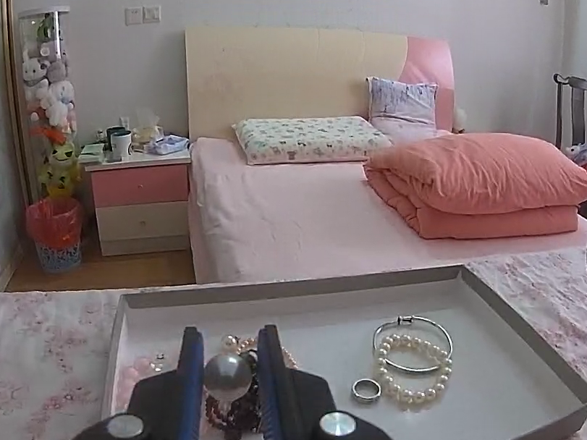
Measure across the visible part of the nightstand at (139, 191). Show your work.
True span ≈ 47.0 cm
Edges: (136, 152), (144, 252)
Span in the image = sqrt((144 - 136)^2 + (252 - 152)^2) = 100 px
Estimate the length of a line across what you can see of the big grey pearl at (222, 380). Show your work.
True span ≈ 1.5 cm
Edges: (209, 394), (245, 358)
Span in the image = sqrt((245 - 209)^2 + (394 - 358)^2) = 51 px
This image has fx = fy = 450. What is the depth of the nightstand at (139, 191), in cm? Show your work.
Depth = focal length * true span / span in the image = 450 * 47.0 / 100 = 211.5 cm
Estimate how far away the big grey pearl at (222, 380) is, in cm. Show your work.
Depth = focal length * true span / span in the image = 450 * 1.5 / 51 = 13.2 cm
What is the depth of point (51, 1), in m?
1.876
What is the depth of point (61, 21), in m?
1.797
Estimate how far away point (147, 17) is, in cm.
199.1
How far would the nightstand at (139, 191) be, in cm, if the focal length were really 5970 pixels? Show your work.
Depth = focal length * true span / span in the image = 5970 * 47.0 / 100 = 2805.9 cm
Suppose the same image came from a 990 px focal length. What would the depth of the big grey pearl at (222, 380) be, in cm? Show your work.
Depth = focal length * true span / span in the image = 990 * 1.5 / 51 = 29.1 cm
